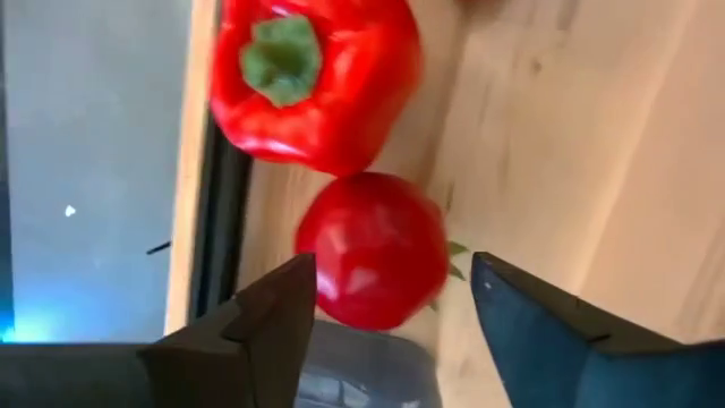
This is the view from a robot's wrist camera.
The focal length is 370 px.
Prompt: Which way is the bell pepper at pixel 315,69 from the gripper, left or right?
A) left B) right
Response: A)

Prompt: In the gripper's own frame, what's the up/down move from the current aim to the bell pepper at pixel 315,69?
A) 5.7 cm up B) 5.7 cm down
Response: A)

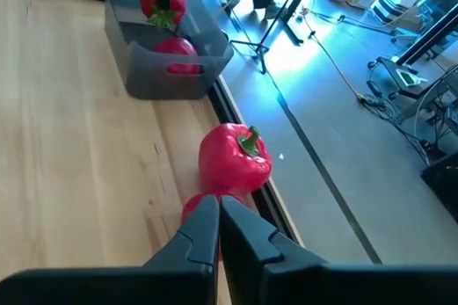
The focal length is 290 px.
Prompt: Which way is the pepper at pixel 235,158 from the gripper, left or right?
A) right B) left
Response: A)

